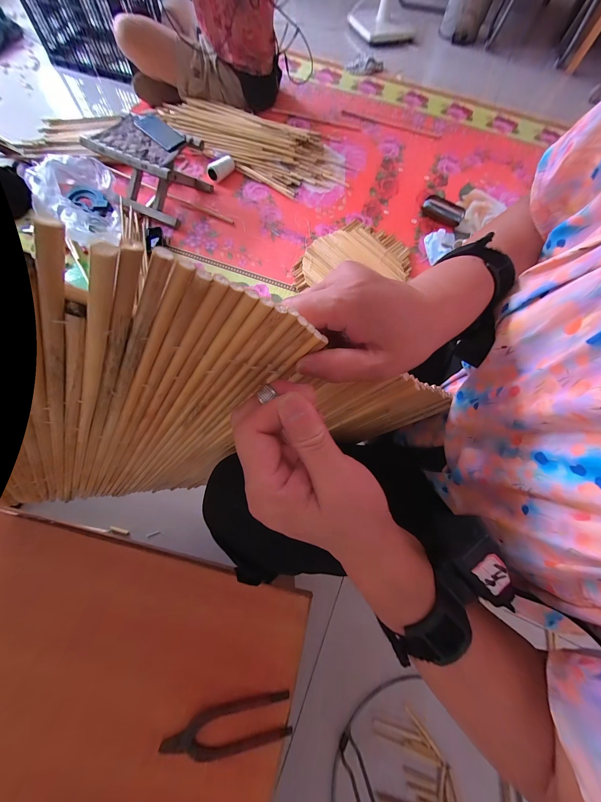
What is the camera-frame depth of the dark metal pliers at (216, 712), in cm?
32.2
